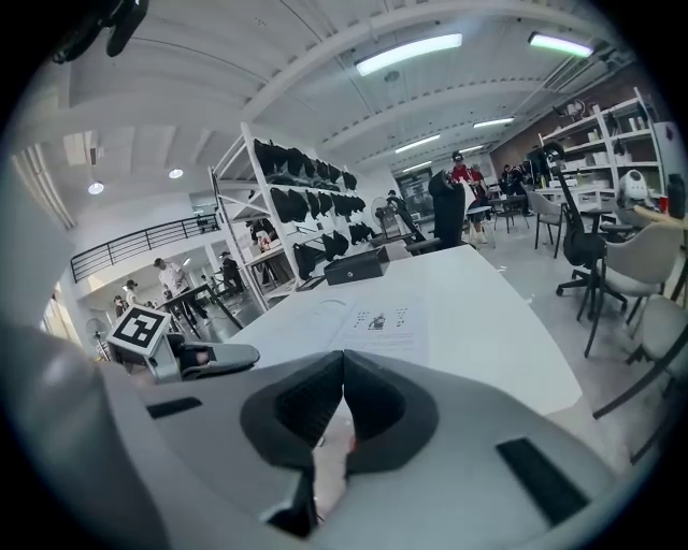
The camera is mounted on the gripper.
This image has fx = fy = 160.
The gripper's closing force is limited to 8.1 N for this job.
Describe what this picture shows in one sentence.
A wide fisheye view past gripper jaws shows a white table with a printed sheet and a black box on it, in a large workshop-like room with shelves, chairs and people in the background.
Compute the depth of the spot at (376, 319) in camera coordinates. (Unit: m) Roughly is fine.
0.31
I want the one farther from the camera, point (463, 343) or point (360, 234).
point (360, 234)
Which is nearer to the camera, would you say: point (263, 177) or point (398, 288)?
point (398, 288)
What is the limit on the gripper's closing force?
8.1 N
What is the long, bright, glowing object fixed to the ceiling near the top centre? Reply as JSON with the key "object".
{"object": "ceiling light"}
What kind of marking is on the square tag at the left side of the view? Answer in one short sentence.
It has a blocky black and white pattern, like a fiducial marker.
If you stretched a string from the spot at (376, 319) straight to point (420, 234), how long would it be? (Unit: m) Roughly is fine.
1.31
